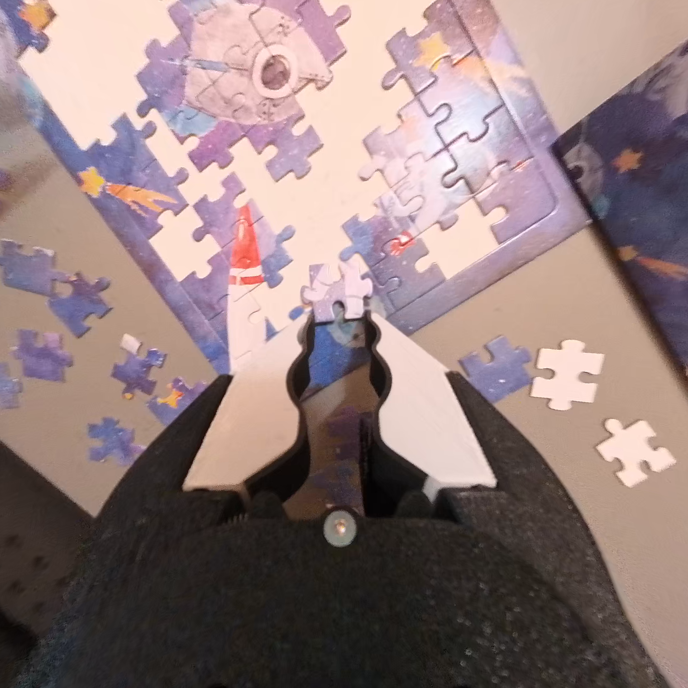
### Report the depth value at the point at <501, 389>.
Roughly 160 millimeters

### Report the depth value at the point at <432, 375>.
Roughly 93 millimeters

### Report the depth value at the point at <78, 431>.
Roughly 190 millimeters

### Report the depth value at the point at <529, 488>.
Roughly 62 millimeters

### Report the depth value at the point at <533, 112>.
Roughly 135 millimeters

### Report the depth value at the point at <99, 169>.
Roughly 156 millimeters

